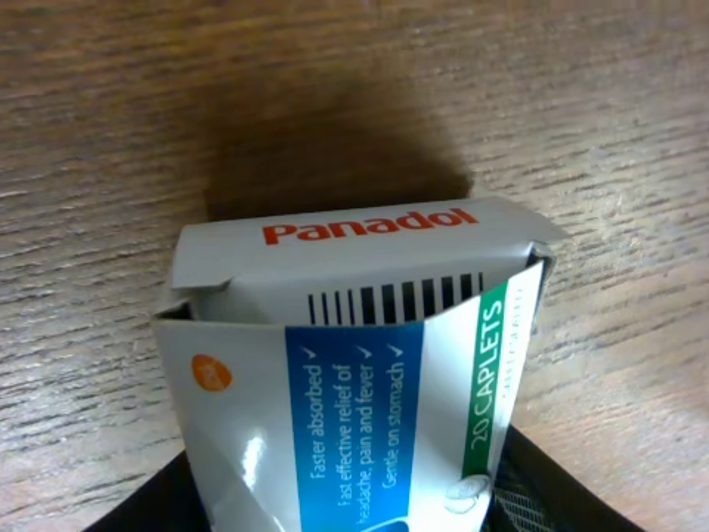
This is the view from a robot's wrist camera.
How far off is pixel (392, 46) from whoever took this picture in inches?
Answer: 2.7
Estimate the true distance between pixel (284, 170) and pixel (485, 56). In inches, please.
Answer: 1.4
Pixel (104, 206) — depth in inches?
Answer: 2.8
